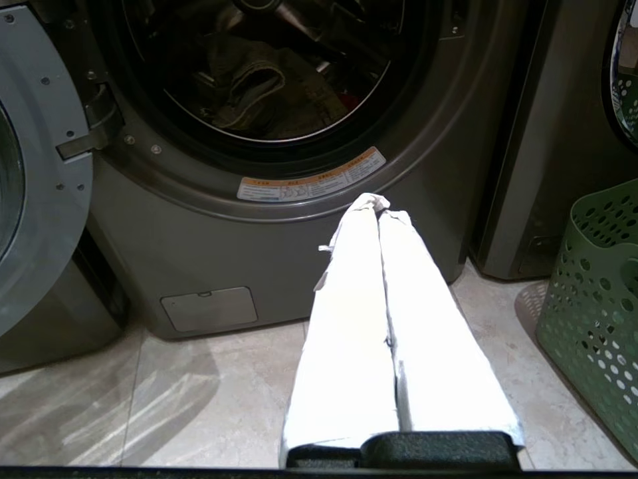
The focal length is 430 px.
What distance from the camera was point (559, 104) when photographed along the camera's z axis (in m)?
0.656

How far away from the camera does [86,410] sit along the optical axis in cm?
80.3

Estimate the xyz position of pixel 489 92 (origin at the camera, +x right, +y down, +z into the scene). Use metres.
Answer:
(0.255, -0.222, 0.642)

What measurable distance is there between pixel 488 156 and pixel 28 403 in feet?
3.122

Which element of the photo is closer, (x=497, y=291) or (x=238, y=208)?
(x=238, y=208)

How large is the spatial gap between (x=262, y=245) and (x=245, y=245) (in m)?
0.028

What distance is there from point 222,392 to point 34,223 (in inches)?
17.87

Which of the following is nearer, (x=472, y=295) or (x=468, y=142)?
(x=468, y=142)

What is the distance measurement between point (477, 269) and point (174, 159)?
69.7 cm

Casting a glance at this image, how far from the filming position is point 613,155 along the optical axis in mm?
725

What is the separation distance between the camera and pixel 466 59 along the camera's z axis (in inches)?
24.32

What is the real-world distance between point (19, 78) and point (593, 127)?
0.781 metres

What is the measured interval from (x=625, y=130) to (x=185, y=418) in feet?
2.933

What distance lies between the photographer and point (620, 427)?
662mm

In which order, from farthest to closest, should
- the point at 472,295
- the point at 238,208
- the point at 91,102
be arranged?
the point at 472,295
the point at 238,208
the point at 91,102

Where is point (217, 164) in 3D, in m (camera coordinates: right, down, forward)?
(-0.153, -0.113, 0.660)

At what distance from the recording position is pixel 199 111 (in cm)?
72.0

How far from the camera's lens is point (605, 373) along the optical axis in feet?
2.143

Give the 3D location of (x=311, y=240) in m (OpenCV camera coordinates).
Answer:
(-0.014, 0.001, 0.752)

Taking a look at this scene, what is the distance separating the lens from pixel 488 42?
596 mm

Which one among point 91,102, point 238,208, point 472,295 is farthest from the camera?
point 472,295

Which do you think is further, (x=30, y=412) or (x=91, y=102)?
(x=30, y=412)

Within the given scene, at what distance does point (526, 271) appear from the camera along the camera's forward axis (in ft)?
3.006
